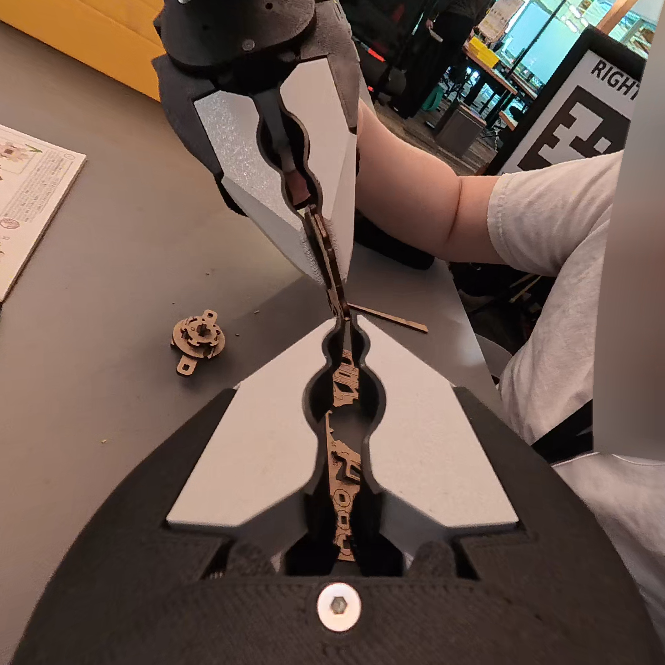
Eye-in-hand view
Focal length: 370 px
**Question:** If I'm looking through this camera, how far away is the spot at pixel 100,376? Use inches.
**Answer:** 8.0

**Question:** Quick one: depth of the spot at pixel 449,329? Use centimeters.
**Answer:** 41.6

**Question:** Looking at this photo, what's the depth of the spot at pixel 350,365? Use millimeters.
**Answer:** 293

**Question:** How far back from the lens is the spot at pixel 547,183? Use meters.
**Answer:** 0.358

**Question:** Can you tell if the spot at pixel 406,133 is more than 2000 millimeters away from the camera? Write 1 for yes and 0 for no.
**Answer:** 1

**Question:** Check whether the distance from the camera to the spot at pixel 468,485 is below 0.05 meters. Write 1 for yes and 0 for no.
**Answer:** 0

